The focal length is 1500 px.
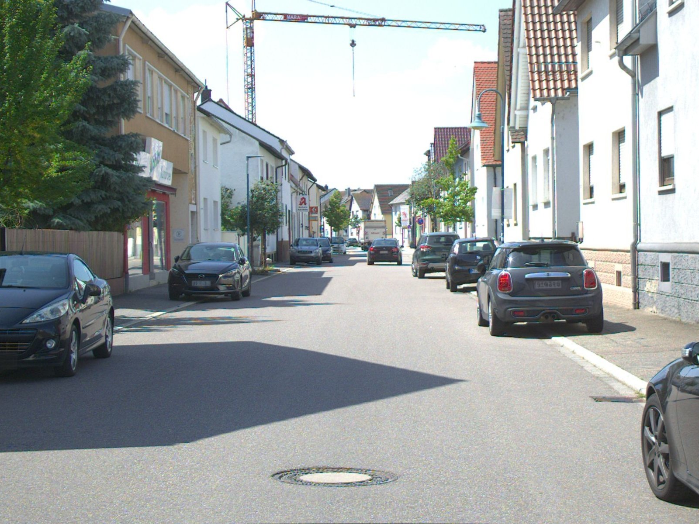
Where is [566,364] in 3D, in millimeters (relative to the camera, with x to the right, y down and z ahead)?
(2598, 1223, 17918)

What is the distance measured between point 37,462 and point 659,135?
18632 mm

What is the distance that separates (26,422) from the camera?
1268cm

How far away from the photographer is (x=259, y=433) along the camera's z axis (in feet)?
37.2

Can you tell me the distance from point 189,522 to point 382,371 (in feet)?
30.0

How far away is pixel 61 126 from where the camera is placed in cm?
2809

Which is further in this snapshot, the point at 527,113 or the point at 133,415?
the point at 527,113

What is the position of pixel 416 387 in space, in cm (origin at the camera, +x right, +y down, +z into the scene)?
(68, 126, 1508)

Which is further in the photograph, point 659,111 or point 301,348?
point 659,111

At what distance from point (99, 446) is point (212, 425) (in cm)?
132

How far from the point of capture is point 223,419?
1242cm

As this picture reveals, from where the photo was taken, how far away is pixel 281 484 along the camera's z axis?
911 centimetres

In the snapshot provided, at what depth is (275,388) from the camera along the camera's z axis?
1492 cm

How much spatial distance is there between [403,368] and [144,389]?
3283 millimetres

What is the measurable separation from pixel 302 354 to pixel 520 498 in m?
10.5

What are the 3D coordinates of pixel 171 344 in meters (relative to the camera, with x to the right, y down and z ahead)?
(-2.52, 1.16, 21.23)

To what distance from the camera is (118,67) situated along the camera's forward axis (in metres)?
35.0

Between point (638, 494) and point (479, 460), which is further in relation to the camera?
point (479, 460)

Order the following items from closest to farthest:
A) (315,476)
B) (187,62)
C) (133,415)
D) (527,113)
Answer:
(315,476), (133,415), (527,113), (187,62)

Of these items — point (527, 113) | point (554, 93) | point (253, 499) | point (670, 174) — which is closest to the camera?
point (253, 499)

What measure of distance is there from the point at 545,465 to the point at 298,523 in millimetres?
2710

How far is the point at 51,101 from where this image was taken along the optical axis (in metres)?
28.5

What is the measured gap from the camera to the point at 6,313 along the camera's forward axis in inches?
639
